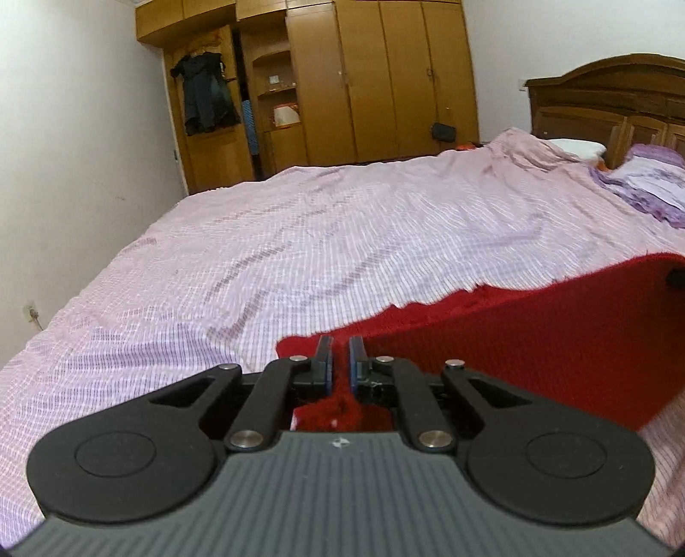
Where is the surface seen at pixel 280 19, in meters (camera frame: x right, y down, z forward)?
(-0.590, -2.375, 2.365)

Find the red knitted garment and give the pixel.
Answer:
(535, 339)

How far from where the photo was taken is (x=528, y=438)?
0.054 metres

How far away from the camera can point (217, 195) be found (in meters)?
1.464

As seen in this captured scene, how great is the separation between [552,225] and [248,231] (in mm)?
808

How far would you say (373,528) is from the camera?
37 mm

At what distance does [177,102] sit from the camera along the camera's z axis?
299.6 centimetres

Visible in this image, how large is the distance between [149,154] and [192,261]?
9.072 feet

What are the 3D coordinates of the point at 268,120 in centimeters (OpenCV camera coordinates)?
(-76.8, -154.2, 305.7)

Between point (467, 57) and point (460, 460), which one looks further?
point (467, 57)

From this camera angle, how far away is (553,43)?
1.331m

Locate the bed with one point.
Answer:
[300,240]

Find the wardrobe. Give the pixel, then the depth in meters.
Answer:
(385, 82), 2.516 meters

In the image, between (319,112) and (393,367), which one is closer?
(393,367)

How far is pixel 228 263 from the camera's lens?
69.8 centimetres

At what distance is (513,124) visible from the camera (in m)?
2.157

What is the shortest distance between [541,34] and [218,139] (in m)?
3.176

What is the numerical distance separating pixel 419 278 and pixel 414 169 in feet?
3.099

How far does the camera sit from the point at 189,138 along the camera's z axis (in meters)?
3.187

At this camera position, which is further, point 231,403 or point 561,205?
point 561,205
